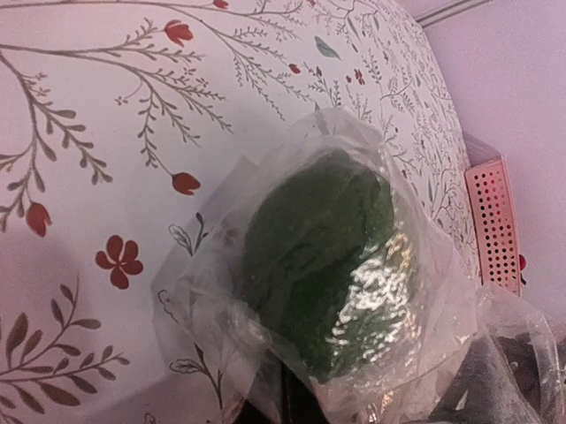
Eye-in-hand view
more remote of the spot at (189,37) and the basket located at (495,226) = basket located at (495,226)
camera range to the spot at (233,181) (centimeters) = 12.9
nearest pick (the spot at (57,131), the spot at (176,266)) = spot at (57,131)
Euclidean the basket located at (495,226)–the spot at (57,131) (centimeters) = 62.2
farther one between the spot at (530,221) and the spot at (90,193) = spot at (530,221)
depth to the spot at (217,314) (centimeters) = 10.5
